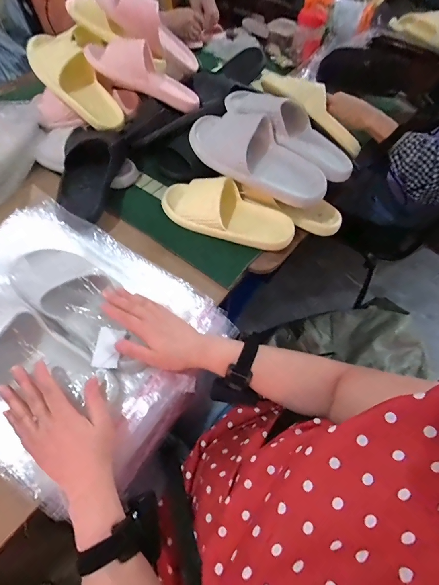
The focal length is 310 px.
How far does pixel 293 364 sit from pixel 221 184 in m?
0.34

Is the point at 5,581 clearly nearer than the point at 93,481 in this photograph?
No

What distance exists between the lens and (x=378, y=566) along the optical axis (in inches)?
7.15

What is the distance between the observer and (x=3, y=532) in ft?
1.20

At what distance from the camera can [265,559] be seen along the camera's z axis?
0.23m

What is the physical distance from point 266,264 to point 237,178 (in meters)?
0.17

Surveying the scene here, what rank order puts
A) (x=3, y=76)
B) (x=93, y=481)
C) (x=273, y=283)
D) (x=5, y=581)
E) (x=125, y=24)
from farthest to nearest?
(x=3, y=76) → (x=273, y=283) → (x=125, y=24) → (x=5, y=581) → (x=93, y=481)

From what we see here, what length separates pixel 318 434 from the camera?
0.28 metres

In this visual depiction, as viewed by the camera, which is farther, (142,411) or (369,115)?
(369,115)

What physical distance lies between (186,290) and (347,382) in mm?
281

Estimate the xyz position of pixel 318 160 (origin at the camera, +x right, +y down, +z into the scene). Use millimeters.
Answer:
(190, -252, 588)

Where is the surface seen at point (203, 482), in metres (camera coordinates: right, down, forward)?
(-0.022, 0.259, 0.418)

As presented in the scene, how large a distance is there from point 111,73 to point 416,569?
32.36 inches

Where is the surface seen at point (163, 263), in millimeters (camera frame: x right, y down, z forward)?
(-108, -55, 587)

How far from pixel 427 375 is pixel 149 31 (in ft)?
4.45

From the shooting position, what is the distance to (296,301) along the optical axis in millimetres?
1452

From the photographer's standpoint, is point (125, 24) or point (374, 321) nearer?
point (125, 24)

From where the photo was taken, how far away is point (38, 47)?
665mm

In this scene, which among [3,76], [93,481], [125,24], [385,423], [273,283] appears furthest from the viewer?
[3,76]

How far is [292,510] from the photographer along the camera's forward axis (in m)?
0.25

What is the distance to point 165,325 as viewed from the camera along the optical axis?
454 mm

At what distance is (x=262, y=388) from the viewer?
0.46 m

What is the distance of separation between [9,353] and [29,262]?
0.16 m
